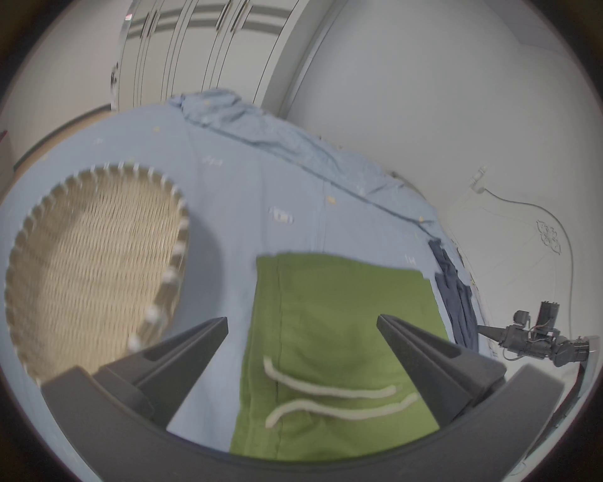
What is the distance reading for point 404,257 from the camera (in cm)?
43.4

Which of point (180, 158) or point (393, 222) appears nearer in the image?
point (180, 158)

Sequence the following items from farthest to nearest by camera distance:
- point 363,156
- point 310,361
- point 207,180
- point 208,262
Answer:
point 363,156, point 207,180, point 208,262, point 310,361

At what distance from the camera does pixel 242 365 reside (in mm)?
138

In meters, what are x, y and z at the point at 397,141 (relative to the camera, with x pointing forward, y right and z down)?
(1.196, 0.859, -0.896)

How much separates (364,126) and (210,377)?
65.75 inches

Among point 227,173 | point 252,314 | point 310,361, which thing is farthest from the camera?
point 227,173

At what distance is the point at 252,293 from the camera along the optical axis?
198 mm

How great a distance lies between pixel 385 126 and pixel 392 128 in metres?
0.059

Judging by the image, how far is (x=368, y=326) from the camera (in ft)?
0.618

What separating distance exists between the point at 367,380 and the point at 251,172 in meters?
0.448

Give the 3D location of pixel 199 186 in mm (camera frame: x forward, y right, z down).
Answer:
(268, -193, -103)

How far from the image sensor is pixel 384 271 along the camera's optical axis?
322mm

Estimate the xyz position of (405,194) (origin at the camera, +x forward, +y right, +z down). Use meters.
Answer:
(0.666, 0.486, -0.218)

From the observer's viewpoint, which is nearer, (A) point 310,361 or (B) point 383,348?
(A) point 310,361

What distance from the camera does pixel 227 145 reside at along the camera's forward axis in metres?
0.409

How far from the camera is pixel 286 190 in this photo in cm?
37.5

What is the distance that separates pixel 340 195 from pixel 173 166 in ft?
1.473

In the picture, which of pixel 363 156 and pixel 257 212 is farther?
pixel 363 156

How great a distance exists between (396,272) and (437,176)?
1.606 metres

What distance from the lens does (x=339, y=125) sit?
1.216m

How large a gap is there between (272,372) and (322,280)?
144 mm

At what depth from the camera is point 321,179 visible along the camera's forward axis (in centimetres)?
50.5
